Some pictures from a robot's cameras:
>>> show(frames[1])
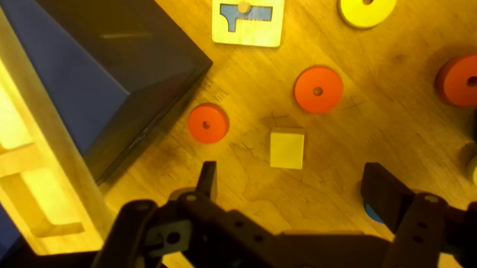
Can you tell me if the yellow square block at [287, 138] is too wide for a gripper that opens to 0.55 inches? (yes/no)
yes

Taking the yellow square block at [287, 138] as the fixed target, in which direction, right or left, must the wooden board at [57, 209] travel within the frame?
right

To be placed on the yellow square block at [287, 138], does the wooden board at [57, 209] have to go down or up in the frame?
up

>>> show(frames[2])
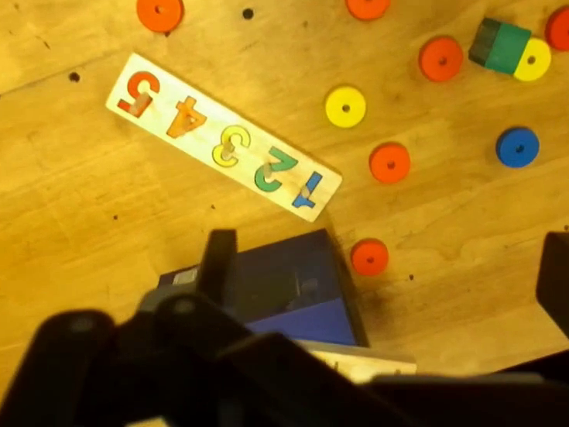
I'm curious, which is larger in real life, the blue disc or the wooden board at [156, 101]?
the wooden board

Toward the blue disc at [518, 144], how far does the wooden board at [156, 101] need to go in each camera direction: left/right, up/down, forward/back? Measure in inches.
right: 12.7 inches / down: 1.4 inches / forward: 1.3 inches

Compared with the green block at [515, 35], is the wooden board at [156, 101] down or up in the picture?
down

